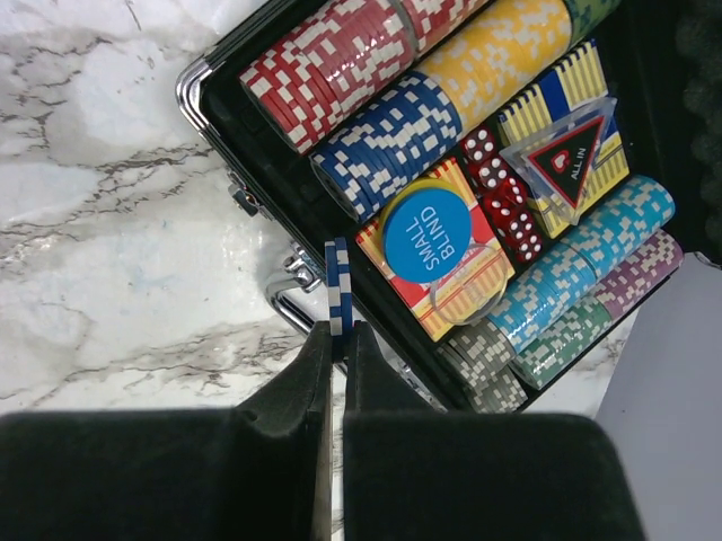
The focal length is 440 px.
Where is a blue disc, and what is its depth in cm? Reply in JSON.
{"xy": [426, 236], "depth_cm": 22.2}
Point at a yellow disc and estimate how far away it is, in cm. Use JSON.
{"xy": [424, 183], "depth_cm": 21.6}
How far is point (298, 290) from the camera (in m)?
0.246
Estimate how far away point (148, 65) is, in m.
0.183
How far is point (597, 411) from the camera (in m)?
0.434
